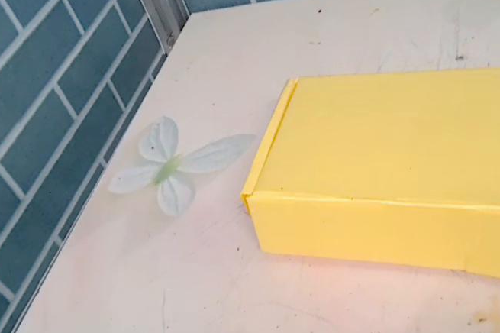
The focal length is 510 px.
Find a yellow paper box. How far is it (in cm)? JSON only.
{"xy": [404, 166], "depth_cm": 26.9}
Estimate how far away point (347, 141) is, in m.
0.293
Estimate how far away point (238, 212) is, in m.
0.351
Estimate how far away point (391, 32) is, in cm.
43.1
